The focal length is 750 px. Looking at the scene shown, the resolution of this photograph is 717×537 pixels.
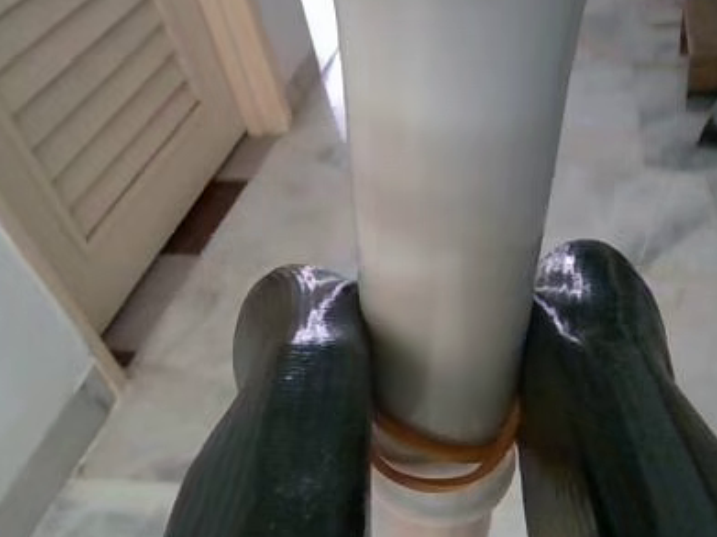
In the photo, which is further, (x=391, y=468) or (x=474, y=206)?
(x=391, y=468)

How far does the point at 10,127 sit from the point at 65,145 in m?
0.108

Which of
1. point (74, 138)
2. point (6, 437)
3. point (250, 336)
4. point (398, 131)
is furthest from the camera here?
point (74, 138)

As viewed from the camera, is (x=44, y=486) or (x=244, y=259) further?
(x=244, y=259)

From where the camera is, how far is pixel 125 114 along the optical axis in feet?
4.245

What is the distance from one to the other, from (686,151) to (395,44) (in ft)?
4.409

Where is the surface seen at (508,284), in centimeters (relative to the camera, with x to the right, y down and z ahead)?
(1.6, 0.2, 7.8)

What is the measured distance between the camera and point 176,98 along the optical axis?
4.669 ft

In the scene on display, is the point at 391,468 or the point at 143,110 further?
the point at 143,110

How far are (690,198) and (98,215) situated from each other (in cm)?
96.2

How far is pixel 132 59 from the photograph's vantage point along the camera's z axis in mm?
1306

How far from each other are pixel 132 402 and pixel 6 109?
1.509ft

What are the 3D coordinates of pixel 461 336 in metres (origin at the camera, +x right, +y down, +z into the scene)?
(0.011, 0.007, 0.081)

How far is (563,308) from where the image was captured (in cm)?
8.7

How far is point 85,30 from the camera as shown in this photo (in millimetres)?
1203

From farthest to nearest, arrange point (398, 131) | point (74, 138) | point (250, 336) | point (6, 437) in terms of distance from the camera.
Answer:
point (74, 138) > point (6, 437) > point (250, 336) > point (398, 131)

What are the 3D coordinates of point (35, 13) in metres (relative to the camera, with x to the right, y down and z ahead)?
(-0.472, -0.374, 1.106)

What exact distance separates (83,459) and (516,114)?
3.720ft

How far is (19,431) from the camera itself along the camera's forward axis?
3.227ft

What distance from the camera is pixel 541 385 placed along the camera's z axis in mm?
82

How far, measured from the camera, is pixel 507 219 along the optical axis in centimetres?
7.2

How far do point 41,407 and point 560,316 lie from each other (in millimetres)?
1050

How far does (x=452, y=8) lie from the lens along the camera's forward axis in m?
0.060
